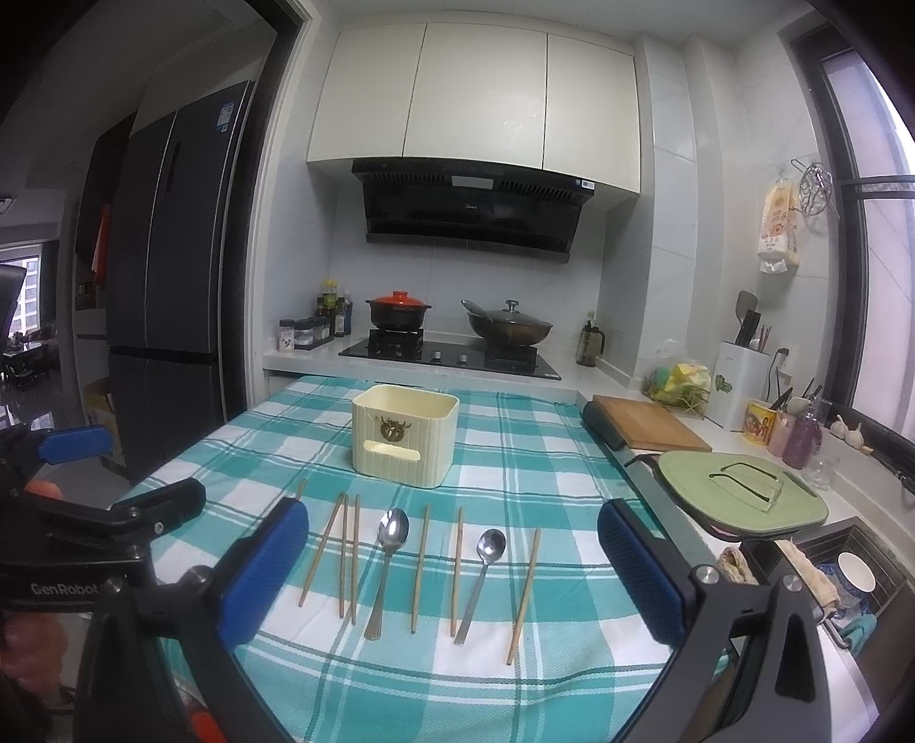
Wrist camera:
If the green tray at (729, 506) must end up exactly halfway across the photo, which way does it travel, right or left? left
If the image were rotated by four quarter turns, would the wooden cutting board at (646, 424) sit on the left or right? right
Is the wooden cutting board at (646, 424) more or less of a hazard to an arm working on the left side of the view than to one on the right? less
